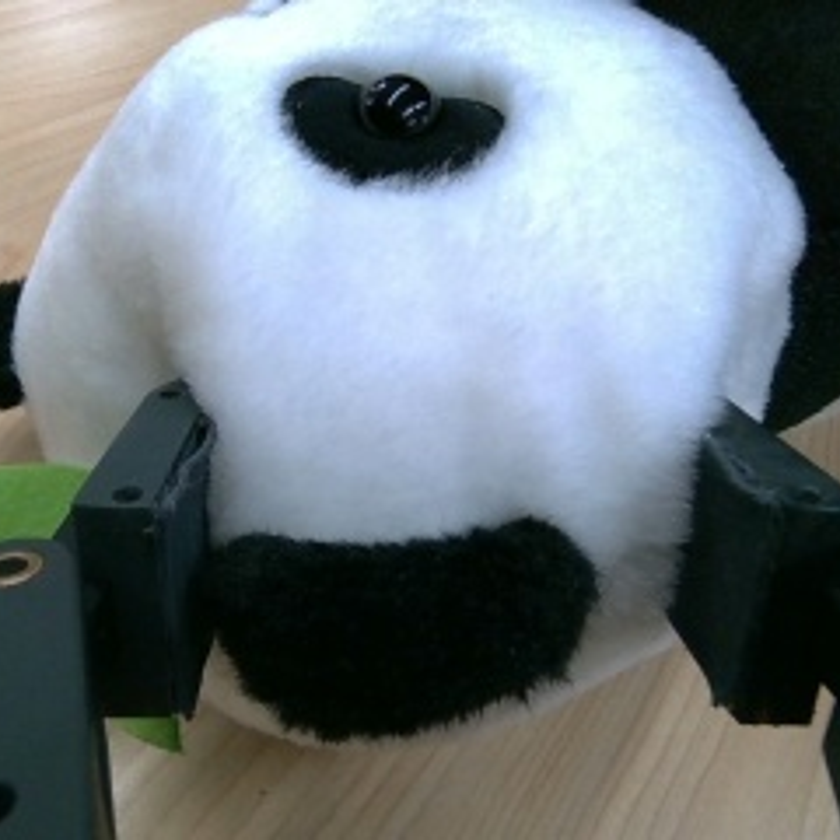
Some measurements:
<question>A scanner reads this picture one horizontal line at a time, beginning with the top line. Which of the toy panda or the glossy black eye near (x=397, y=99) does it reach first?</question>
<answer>The glossy black eye.</answer>
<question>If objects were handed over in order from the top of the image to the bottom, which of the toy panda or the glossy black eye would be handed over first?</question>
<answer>The glossy black eye.</answer>
